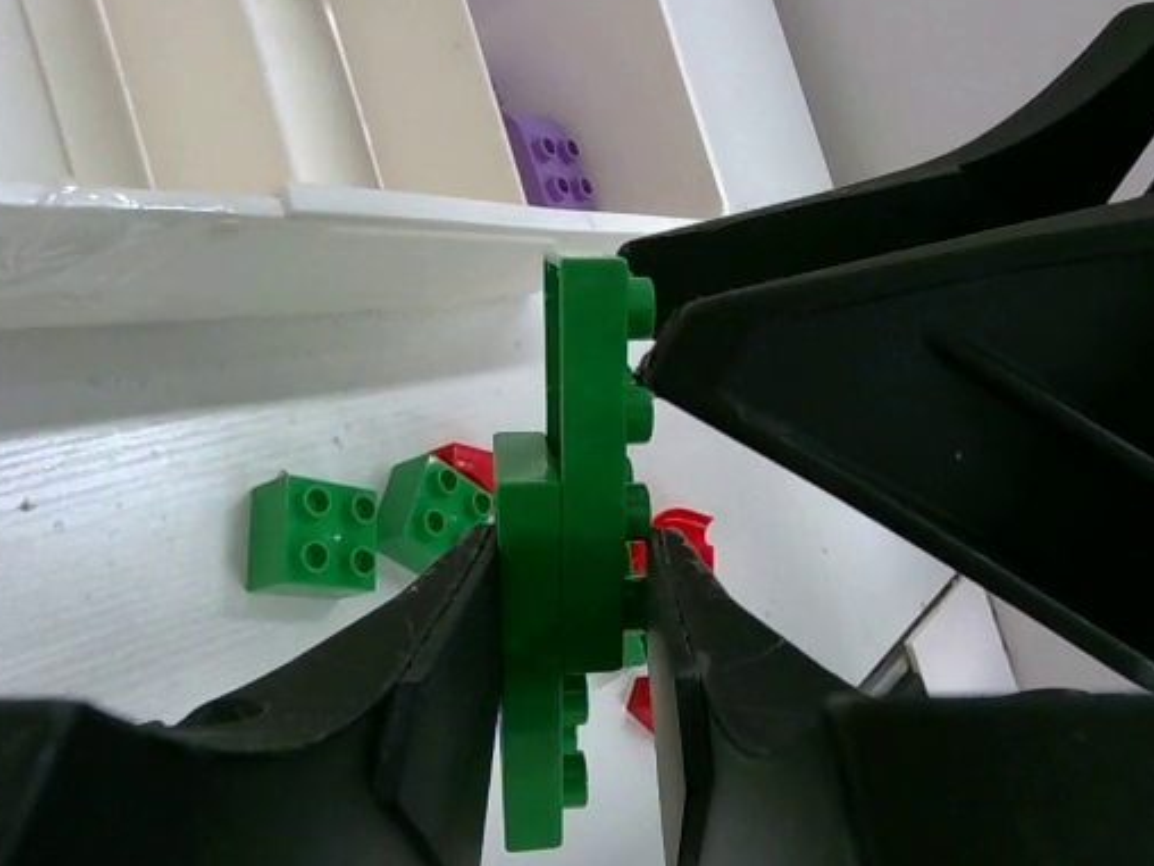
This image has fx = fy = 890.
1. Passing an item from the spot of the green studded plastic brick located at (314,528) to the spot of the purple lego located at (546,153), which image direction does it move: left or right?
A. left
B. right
B. right
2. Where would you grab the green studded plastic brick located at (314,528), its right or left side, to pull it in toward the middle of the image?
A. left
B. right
B. right
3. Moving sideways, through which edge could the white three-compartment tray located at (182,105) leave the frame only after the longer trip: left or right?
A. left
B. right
B. right
